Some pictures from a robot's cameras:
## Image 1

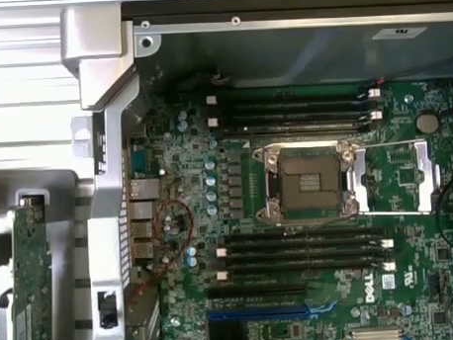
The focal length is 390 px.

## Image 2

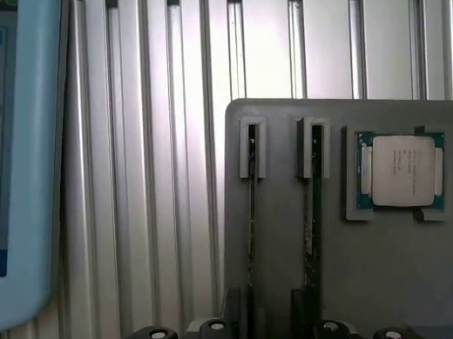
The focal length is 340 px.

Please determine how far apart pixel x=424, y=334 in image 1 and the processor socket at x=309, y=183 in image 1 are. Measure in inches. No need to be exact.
~7 in

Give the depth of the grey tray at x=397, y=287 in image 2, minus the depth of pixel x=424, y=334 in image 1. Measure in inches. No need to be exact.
-6 in

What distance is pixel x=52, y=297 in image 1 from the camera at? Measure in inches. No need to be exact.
~14 in

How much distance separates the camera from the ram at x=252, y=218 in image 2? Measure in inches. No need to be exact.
~8 in

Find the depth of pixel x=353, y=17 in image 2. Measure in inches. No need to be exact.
~9 in

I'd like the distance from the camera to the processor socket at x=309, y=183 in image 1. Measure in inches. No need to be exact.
~15 in

